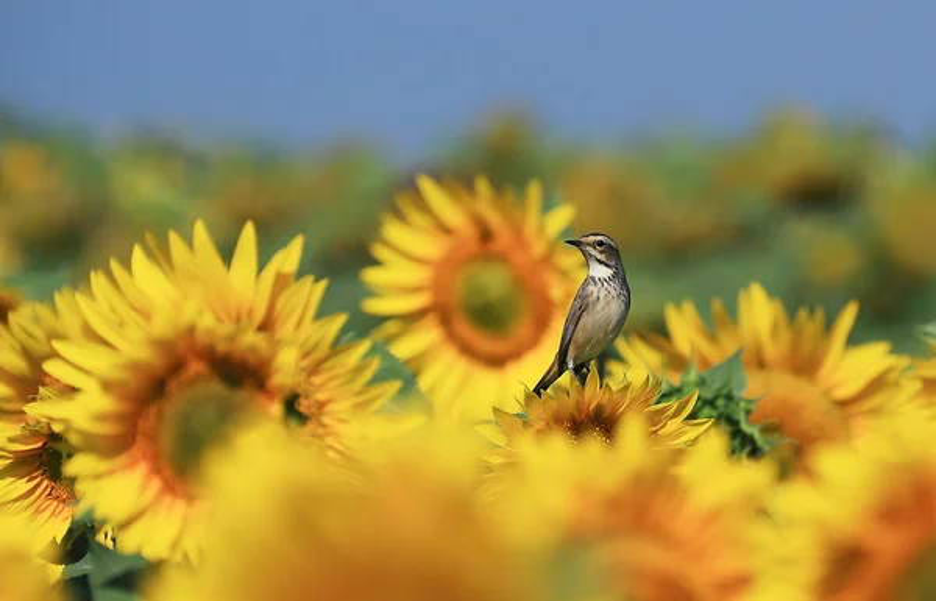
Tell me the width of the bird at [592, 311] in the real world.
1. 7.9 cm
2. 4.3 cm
2
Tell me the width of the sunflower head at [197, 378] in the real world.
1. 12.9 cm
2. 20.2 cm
2
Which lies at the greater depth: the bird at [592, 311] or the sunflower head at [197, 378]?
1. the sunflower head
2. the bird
2
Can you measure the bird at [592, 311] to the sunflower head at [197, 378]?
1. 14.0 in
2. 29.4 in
1
